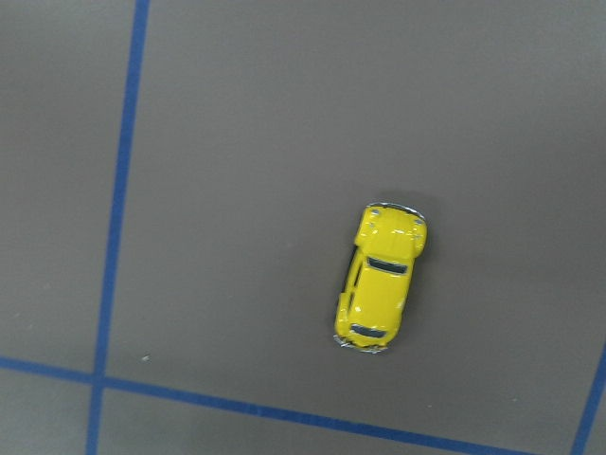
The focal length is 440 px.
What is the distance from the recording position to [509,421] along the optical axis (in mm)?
357

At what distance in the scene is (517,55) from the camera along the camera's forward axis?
31.3 cm

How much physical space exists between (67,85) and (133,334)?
0.650ft

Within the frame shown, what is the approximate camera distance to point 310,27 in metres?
0.32

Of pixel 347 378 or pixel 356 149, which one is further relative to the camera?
pixel 347 378

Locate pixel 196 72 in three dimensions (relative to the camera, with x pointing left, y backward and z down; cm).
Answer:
(7.8, -32.3, -11.5)

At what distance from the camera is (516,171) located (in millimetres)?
326

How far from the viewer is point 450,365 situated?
0.35 metres

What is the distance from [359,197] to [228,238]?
106 mm

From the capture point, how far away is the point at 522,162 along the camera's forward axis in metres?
0.33

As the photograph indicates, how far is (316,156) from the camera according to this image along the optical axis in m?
0.33

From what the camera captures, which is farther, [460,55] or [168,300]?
[168,300]

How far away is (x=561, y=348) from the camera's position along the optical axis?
13.60 inches

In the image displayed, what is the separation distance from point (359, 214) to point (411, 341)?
110 millimetres

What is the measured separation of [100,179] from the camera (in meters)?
0.34

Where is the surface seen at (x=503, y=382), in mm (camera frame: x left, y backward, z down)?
(-160, -352, 123)

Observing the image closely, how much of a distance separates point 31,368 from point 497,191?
400 mm

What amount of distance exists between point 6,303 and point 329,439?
0.943 ft

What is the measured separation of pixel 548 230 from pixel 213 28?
290 millimetres

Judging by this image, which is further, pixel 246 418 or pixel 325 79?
pixel 246 418

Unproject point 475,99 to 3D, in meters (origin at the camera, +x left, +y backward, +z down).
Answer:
(-0.125, -0.319, -0.094)
